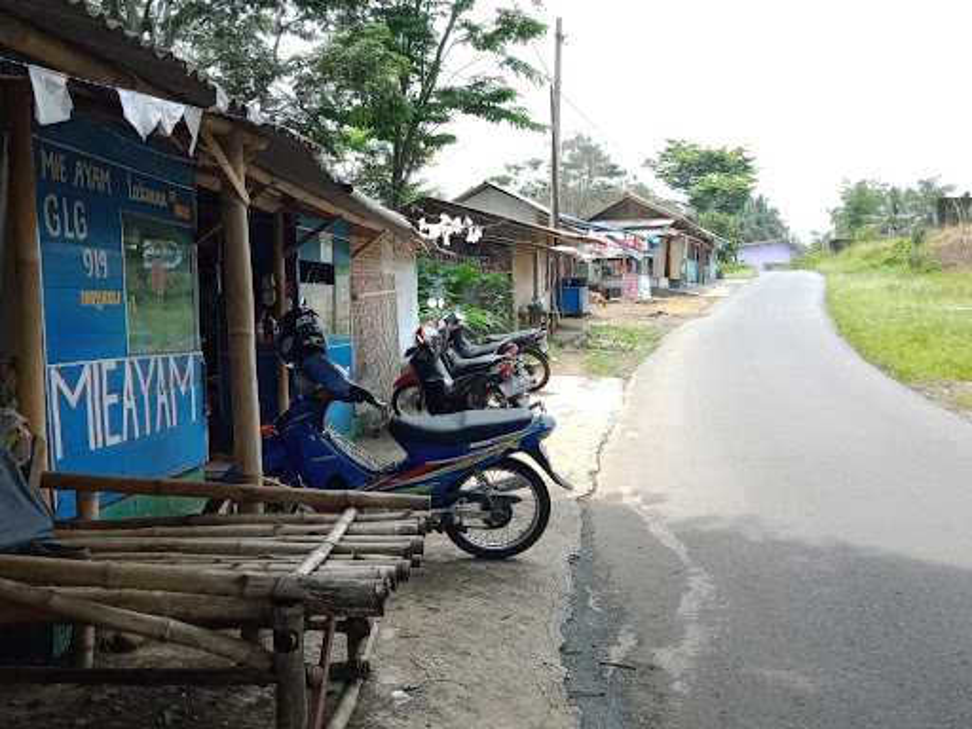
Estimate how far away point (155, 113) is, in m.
3.102
